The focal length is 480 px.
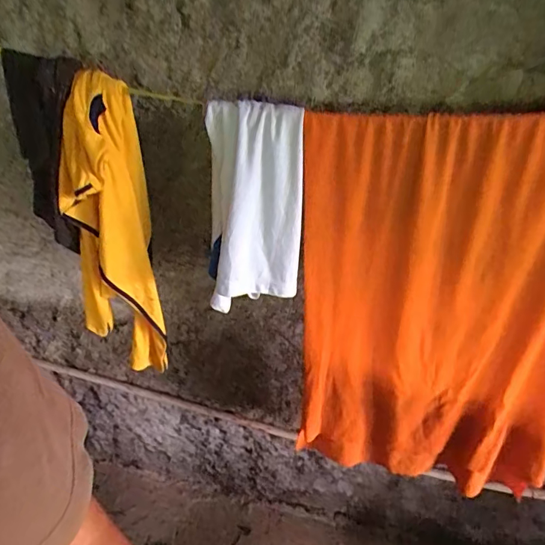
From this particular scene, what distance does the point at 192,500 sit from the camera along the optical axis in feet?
4.936

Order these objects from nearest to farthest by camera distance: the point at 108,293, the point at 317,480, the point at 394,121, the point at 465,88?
the point at 394,121
the point at 465,88
the point at 108,293
the point at 317,480

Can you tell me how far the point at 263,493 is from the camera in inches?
58.45

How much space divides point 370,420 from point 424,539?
63.6cm

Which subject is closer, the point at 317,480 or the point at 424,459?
the point at 424,459

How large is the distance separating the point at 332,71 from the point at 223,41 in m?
0.197

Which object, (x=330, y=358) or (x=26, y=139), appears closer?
(x=26, y=139)

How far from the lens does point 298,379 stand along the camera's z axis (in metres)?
1.228

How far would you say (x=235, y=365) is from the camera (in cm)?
124.5

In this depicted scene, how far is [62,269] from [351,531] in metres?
1.107

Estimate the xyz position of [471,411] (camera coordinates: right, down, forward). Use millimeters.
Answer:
(383, 267, 921)

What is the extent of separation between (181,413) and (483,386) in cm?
81.2

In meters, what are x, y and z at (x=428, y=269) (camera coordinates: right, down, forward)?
(0.273, -0.006, 0.839)

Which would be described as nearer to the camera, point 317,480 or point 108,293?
point 108,293

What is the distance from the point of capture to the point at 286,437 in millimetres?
1295

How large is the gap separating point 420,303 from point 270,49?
50.9cm

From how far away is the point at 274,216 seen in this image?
824 millimetres

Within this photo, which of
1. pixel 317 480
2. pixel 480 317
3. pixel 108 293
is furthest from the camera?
pixel 317 480

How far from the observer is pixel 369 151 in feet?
2.323

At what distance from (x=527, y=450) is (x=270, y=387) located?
595 millimetres

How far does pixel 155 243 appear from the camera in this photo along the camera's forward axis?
1.096 m

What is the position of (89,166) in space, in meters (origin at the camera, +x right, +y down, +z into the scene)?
(-0.293, -0.170, 0.771)

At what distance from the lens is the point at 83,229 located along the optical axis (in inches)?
34.00
